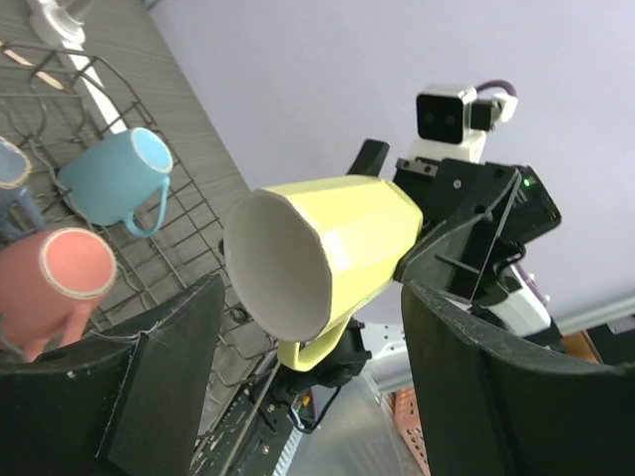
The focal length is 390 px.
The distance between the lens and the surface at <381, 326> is 58.7 centimeters.
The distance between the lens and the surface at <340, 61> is 76.5 centimeters.
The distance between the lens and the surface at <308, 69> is 78.5 centimeters.
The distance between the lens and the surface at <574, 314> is 77.9 centimeters.
